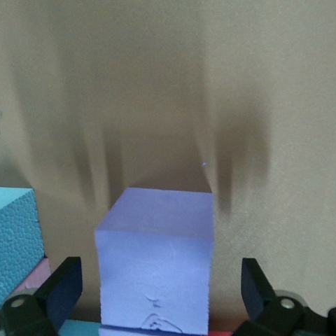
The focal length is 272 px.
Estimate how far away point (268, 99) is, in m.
0.161
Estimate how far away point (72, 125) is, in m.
0.179
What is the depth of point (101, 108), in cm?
17.3
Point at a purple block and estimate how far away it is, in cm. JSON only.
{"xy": [155, 256], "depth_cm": 13.4}
